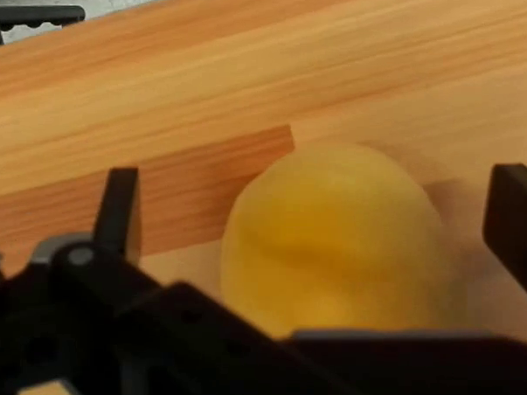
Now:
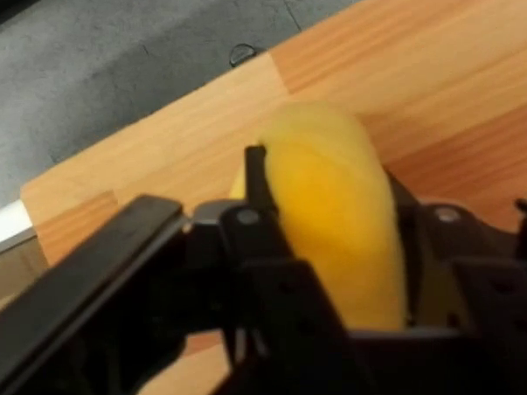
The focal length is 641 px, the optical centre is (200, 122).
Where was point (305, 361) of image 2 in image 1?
on the gripper
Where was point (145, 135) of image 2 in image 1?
out of view
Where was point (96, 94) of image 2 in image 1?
out of view
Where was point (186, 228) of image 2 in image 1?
on the gripper
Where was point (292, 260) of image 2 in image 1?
on the gripper
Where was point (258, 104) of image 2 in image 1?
out of view
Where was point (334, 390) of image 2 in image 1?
on the gripper
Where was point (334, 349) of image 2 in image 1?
on the gripper
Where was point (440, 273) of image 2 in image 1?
on the gripper
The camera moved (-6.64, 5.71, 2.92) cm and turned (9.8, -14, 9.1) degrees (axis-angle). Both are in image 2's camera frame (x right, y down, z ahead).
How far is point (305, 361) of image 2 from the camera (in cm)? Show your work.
In image 1: it moves with the camera, so can't triangulate
Depth: about 8.1 cm
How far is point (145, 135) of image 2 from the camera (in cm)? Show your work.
In image 1: out of view, so can't triangulate
Depth: about 21.4 cm
